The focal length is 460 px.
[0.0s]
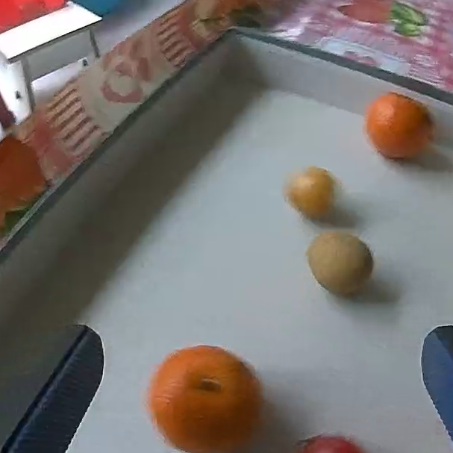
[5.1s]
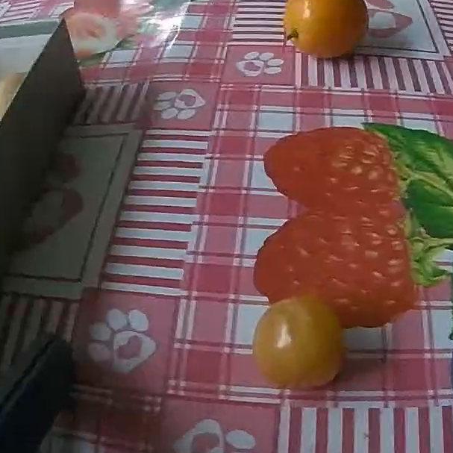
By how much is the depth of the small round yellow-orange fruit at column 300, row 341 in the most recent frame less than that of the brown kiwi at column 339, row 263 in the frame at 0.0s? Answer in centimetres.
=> 8.1
